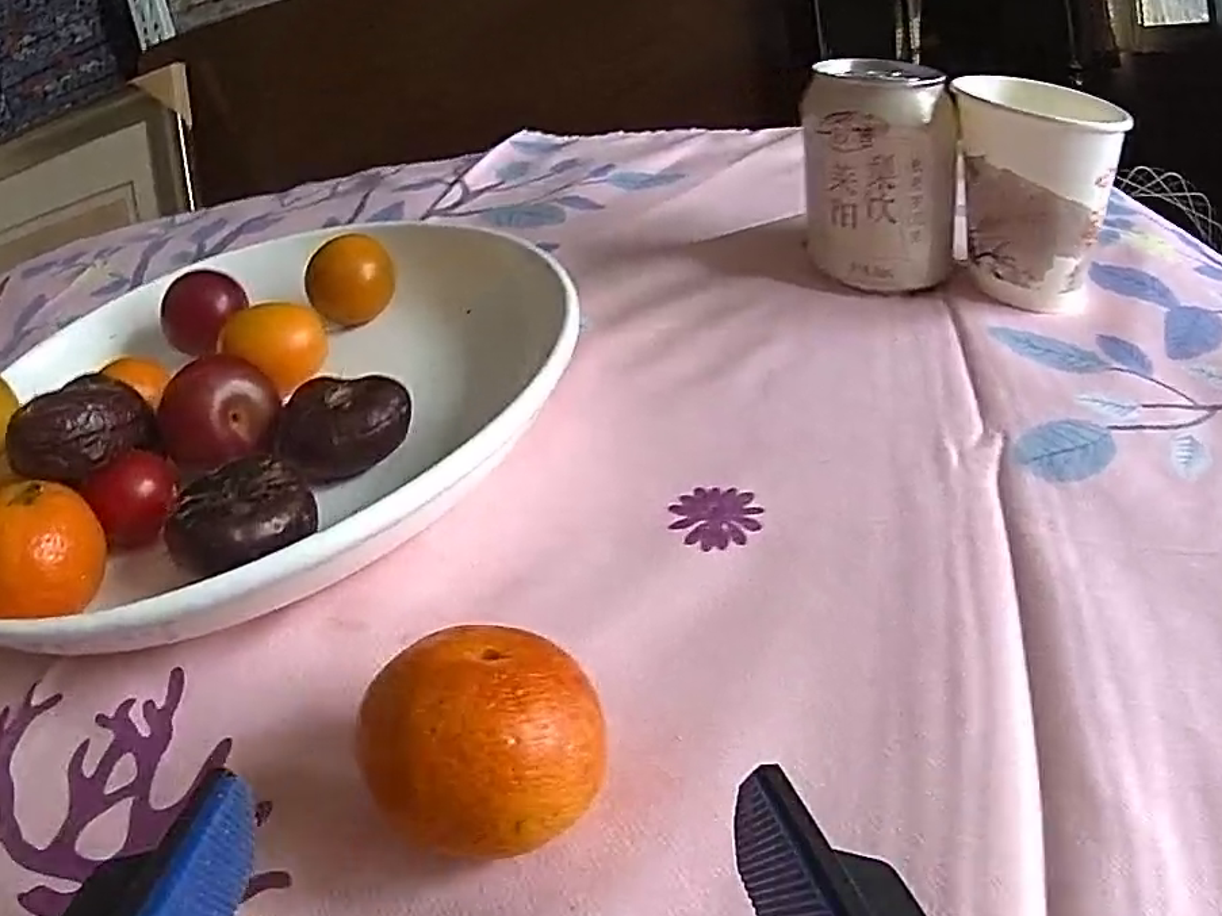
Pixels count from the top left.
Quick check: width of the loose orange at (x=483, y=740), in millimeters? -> ~45 millimeters
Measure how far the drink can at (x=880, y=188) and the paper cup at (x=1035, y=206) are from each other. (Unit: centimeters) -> ~6.2 centimeters
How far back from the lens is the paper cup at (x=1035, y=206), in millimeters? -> ~240 millimeters
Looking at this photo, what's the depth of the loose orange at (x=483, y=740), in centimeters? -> ~13.6 centimeters
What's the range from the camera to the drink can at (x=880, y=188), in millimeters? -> ~270 millimeters
